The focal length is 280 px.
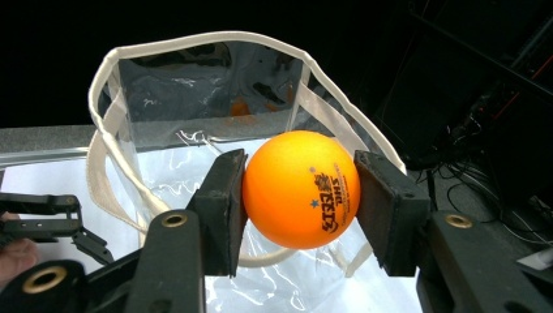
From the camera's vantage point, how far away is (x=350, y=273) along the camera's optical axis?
1.193 ft

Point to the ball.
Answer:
(301, 189)

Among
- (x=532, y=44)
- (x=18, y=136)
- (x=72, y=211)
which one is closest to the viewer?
(x=72, y=211)

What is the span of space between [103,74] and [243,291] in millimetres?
264

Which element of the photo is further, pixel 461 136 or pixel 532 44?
pixel 461 136

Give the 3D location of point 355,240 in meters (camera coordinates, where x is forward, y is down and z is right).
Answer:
(0.414, 0.124, 0.116)

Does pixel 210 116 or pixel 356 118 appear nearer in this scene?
pixel 356 118

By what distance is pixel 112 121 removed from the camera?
9.93 inches

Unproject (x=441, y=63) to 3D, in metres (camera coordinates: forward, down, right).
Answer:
(1.228, -0.405, 0.722)

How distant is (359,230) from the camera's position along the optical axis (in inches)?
16.92

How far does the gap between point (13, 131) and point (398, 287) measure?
1588 millimetres

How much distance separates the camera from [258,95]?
401 mm

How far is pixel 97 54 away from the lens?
42.42 inches

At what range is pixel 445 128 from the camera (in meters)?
1.475

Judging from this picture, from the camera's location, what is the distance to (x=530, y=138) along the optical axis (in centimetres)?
132.9

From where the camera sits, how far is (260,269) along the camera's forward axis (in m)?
0.350

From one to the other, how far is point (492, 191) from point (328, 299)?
1669 mm

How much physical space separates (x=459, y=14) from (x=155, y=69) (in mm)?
1265
